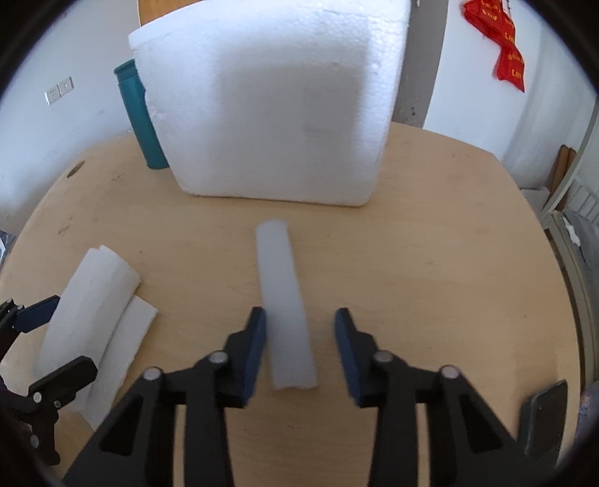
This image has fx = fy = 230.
**What is the depth value of the narrow white foam strip at column 285, row 307, in cm? Use a full sentence.**
The narrow white foam strip at column 285, row 307 sits 12.2 centimetres from the camera.

**Quick one: depth of point column 336, row 236, in cm? Use a full sentence.**
The range from the camera to point column 336, row 236 is 15.4 centimetres.

**Given 7 centimetres, is the large white styrofoam box at column 269, row 101 nearer the camera than that? (Y/N)**
N

**Say the depth of point column 225, row 364. [cm] Use a full sentence.**
Point column 225, row 364 lies at roughly 7.4 centimetres from the camera.

**what is distance of point column 414, row 220 to the camera
[cm] Use a full sentence.**
Point column 414, row 220 appears at a camera distance of 16.4 centimetres.

**Depth of point column 135, row 141 from the viewer, in cm? Use a full sentence.**
From the lens, point column 135, row 141 is about 27.9 centimetres away.

